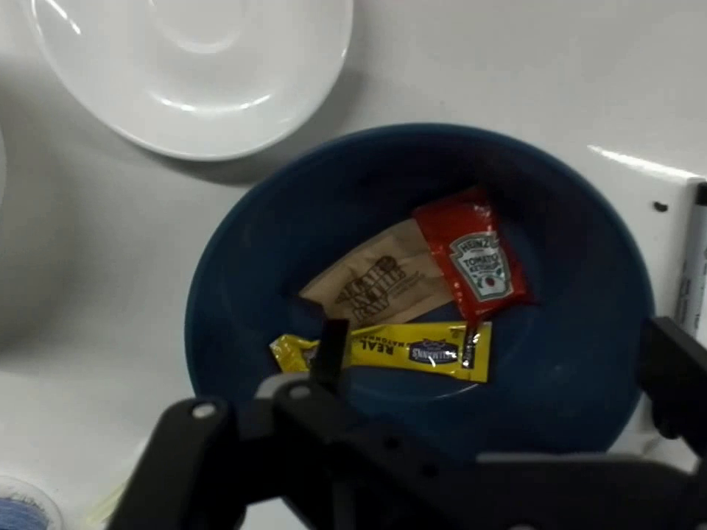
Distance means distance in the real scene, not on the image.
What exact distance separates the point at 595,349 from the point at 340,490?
0.533 ft

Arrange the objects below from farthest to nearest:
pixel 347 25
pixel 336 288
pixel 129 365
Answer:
pixel 129 365 > pixel 336 288 > pixel 347 25

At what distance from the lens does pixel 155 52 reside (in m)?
0.225

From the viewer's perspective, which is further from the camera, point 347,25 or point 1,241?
point 1,241

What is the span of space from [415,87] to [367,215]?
0.058m

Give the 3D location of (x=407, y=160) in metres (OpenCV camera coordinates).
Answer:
(0.021, -0.040, 0.207)

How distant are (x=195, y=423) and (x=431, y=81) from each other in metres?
0.177

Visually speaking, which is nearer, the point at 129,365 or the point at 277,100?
the point at 277,100

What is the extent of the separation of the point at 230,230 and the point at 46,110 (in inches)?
4.63

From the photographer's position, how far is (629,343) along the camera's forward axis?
20.4cm

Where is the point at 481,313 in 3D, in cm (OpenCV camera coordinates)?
(5.8, 2.2, 24.2)

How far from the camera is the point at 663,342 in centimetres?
14.0

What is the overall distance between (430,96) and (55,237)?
7.33 inches

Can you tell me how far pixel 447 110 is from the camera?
233 mm

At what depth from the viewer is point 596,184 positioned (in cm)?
23.9

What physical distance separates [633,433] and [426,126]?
0.215m

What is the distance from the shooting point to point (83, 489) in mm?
324

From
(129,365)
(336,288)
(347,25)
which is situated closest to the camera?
(347,25)

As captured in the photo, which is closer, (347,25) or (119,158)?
(347,25)

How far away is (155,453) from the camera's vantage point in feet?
0.323

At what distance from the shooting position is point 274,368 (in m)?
0.254

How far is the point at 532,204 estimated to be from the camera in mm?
212

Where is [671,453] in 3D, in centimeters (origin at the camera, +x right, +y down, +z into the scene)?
(17.1, 10.1, 27.8)
